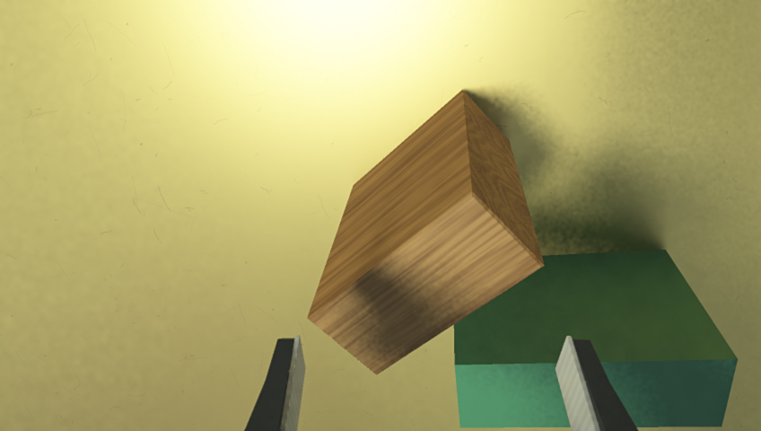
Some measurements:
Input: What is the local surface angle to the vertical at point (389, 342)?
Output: Approximately 90°.
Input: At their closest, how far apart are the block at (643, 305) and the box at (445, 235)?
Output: Approximately 33 millimetres.
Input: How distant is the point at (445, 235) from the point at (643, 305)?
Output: Approximately 127 millimetres.
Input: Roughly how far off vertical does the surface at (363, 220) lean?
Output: Approximately 0°.
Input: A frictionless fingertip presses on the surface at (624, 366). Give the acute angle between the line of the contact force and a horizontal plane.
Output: Approximately 90°.
